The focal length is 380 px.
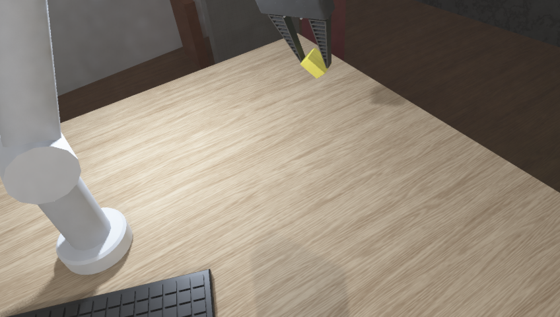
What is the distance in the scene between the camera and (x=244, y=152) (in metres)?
0.738

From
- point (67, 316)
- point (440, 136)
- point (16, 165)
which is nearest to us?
point (16, 165)

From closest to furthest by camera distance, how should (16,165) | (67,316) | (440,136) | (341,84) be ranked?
(16,165), (67,316), (440,136), (341,84)

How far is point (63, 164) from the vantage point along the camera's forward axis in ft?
1.498

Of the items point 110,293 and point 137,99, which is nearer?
point 110,293

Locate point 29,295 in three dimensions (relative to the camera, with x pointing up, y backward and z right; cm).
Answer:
(-19.9, -55.7, -36.5)

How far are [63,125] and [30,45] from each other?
526 millimetres

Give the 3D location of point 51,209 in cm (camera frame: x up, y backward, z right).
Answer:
(-6.6, -49.7, -29.6)

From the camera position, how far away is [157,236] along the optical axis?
24.16 inches

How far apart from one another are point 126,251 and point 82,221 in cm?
9.0

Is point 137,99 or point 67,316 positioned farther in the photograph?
point 137,99

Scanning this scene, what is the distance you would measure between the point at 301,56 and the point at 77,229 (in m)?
0.471

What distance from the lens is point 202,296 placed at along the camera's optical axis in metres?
0.514

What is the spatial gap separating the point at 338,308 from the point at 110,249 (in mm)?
337

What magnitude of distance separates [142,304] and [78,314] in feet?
0.284

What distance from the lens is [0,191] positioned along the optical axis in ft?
2.364

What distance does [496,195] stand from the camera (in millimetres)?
613

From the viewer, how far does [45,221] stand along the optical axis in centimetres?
65.7

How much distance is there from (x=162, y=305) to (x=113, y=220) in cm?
16.9

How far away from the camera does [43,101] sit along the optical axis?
42.1 cm

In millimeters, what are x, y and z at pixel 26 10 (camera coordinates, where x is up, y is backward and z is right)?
(142, -370, -244)

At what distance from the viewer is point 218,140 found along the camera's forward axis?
771 millimetres
